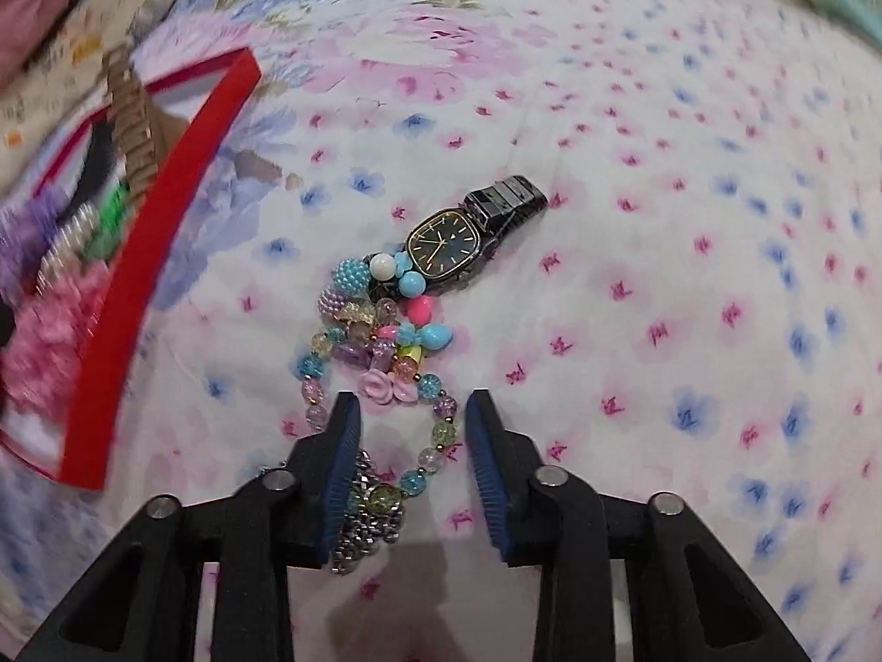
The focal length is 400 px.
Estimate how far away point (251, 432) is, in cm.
13.4
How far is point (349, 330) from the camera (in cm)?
14.2
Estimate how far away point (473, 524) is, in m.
0.102
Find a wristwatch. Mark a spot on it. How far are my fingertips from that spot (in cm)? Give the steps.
Where the fingertips would meet: at (412, 410), depth ≈ 12.9 cm
Wristwatch: at (457, 239), depth ≈ 14.9 cm
Ahead = object depth − fingertip depth = 14.9 − 12.9 = 2.0 cm
Right of the fingertips ≈ 1.7 cm
Down from the fingertips ≈ -5.9 cm
Distance = √(ahead² + right² + down²) = √(2.0² + 1.7² + (-5.9)²) = 6.5 cm
